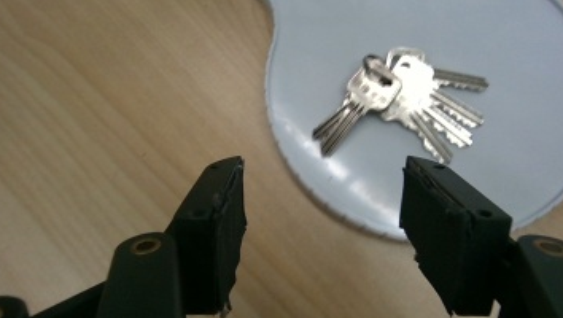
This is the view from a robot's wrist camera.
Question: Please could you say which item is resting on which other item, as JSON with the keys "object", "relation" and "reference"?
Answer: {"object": "silver keys", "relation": "on", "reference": "light blue-grey tray"}

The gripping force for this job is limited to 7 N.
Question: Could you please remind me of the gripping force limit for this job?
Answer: 7 N

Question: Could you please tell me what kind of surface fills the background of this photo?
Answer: A light brown wood-grain surface

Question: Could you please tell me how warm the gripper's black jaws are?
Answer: I can't tell their temperature from a photo.

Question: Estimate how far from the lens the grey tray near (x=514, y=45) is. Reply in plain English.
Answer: 0.178 m, roughly.

